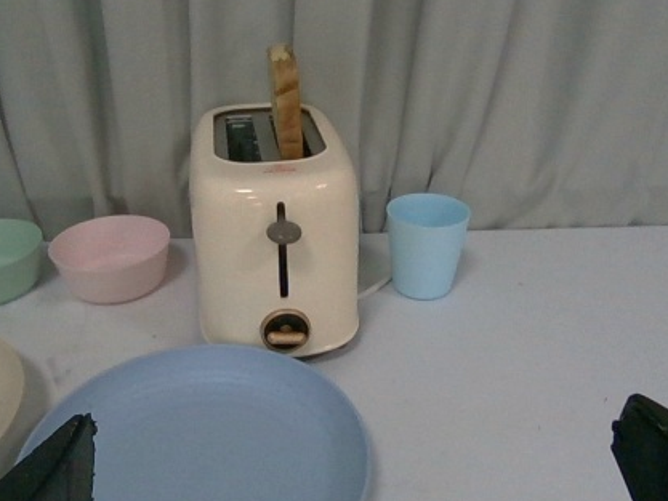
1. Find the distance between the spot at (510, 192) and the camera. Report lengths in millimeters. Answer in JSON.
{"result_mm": 719}
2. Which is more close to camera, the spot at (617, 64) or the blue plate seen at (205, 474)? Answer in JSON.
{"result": "blue plate seen at (205, 474)"}
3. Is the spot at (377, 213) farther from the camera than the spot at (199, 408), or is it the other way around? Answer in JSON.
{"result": "spot at (377, 213)"}
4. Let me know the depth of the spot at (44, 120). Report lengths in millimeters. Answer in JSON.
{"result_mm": 642}
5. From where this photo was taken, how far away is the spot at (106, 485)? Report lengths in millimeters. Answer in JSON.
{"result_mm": 401}
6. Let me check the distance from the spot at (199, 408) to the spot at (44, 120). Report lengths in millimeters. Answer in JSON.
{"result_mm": 368}
